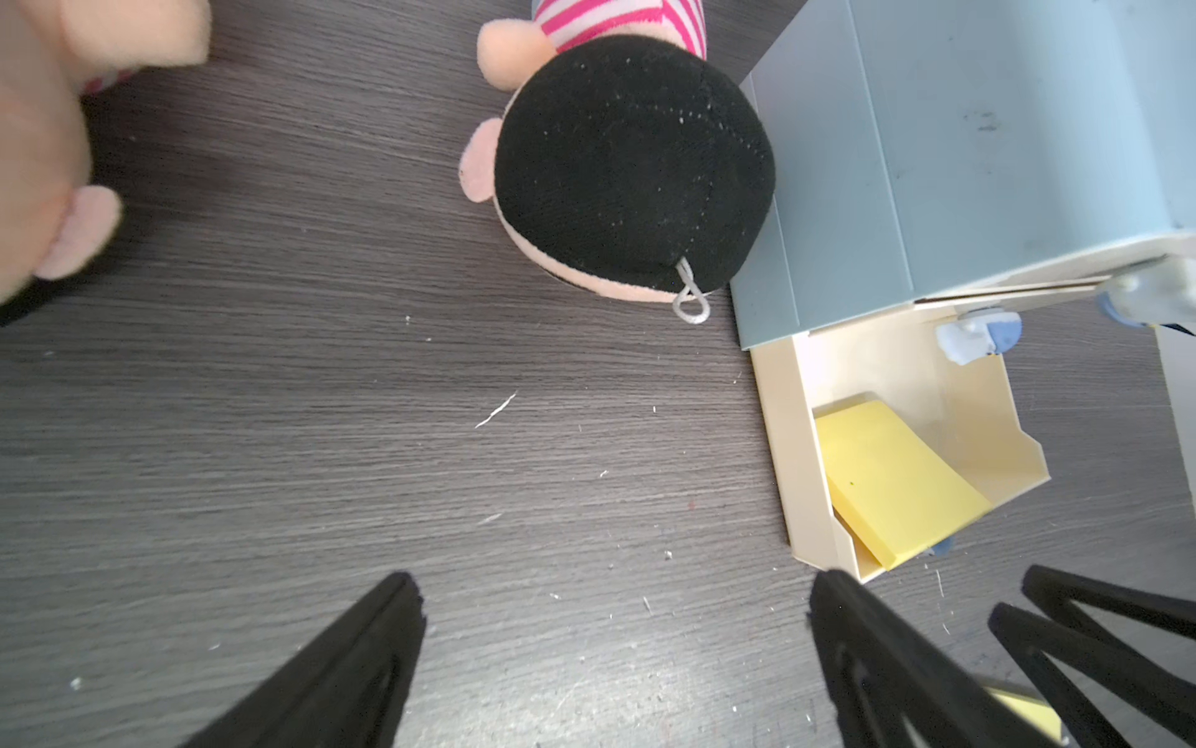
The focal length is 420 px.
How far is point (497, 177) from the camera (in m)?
0.16
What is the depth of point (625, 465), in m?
0.22
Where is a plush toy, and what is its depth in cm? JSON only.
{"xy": [620, 164], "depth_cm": 13.8}
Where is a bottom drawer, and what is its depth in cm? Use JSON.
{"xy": [878, 356], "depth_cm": 29.2}
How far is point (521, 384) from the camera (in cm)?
20.6
